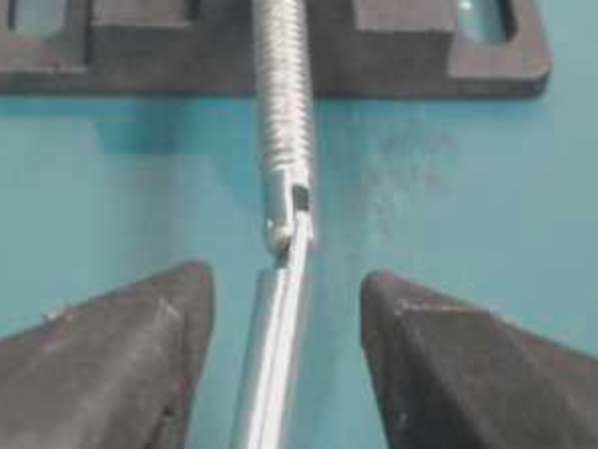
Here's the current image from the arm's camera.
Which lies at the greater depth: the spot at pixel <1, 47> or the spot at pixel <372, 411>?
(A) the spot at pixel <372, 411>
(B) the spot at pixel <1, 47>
(B) the spot at pixel <1, 47>
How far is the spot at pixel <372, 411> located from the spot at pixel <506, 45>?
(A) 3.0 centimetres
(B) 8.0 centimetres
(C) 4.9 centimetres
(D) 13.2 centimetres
(D) 13.2 centimetres
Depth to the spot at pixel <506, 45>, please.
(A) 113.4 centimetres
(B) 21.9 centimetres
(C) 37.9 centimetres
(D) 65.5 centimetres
(C) 37.9 centimetres
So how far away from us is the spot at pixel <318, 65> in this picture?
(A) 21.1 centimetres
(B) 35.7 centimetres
(B) 35.7 centimetres
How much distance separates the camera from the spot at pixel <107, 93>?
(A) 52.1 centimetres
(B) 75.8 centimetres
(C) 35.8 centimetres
(C) 35.8 centimetres
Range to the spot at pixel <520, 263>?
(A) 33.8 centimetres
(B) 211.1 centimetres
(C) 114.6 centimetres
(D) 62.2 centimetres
(A) 33.8 centimetres
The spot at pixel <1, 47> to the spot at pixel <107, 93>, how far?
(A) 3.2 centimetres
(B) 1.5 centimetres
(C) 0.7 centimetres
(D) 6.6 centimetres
(A) 3.2 centimetres
